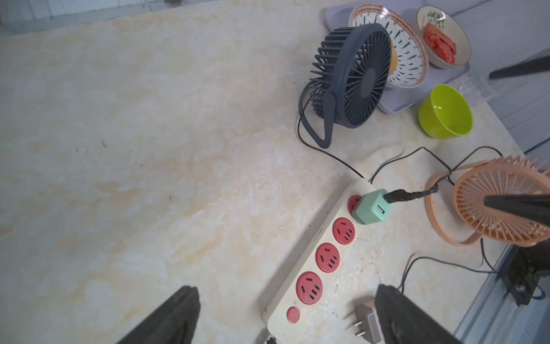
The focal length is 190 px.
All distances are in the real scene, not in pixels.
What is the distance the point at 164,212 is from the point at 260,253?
0.446ft

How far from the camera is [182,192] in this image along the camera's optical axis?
259mm

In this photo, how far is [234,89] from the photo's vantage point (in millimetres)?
320

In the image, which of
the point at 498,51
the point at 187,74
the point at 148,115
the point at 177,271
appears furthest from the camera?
the point at 498,51

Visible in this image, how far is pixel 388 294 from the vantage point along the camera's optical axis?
0.082 meters

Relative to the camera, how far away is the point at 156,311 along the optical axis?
7.4 cm

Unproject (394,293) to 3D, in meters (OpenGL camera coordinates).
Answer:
(0.049, -0.045, -0.082)

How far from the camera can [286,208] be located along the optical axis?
0.961 feet

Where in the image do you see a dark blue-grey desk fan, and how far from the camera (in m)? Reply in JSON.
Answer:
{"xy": [354, 74], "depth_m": 0.260}

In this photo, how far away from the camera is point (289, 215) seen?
0.957 feet

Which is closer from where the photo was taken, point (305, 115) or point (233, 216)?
point (233, 216)

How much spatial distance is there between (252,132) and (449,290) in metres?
0.422

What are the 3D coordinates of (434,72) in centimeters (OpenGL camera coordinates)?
(38.1, 24.9, -47.6)

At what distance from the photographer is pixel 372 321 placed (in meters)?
0.262

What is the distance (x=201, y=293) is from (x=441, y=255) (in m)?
0.406

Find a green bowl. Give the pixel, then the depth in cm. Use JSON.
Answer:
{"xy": [445, 113], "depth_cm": 42.5}

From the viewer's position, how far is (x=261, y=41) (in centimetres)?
36.1

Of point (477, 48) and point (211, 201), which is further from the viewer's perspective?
point (477, 48)

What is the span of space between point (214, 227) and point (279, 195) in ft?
0.332
